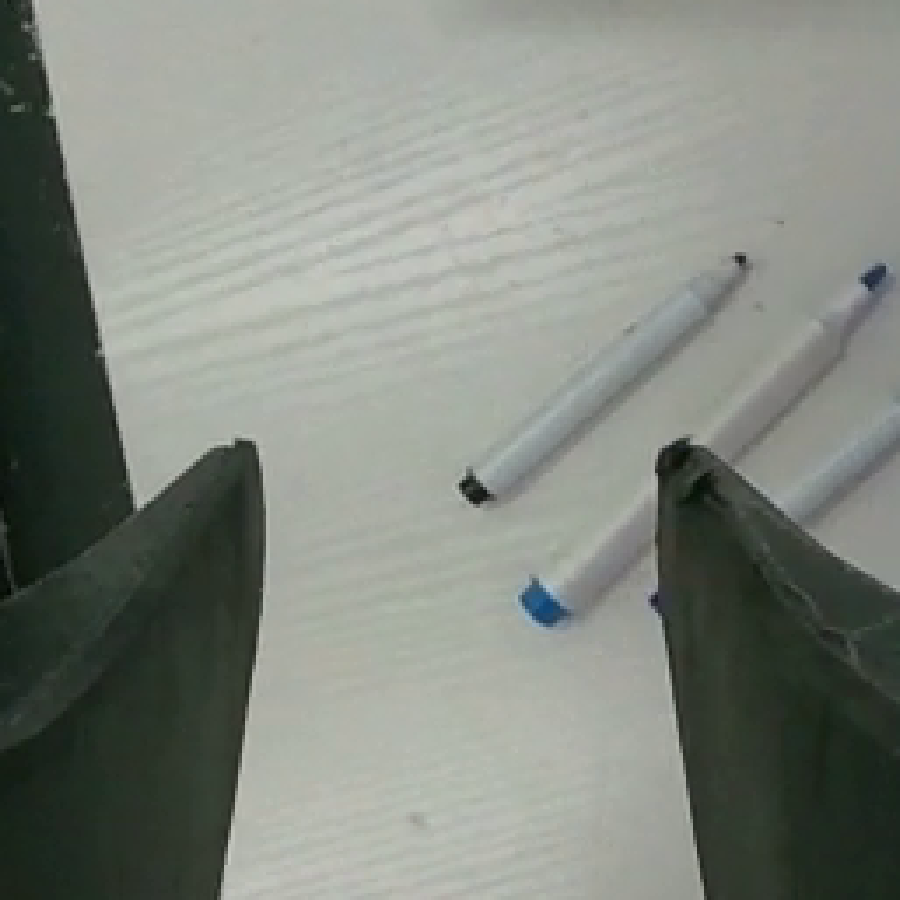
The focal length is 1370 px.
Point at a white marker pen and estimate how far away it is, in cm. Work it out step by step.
Position in the image: (621, 365)
Opposite edges: (467, 500), (744, 258)
Span in the image = √((744 − 467)² + (500 − 258)²) = 368 px
Real span ≈ 8.5 cm
Depth = focal length × real span ÷ span in the image = 1370 × 8.5 ÷ 368 = 31.6 cm
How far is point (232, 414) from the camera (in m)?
0.340
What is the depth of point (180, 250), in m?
0.351
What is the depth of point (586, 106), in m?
0.334
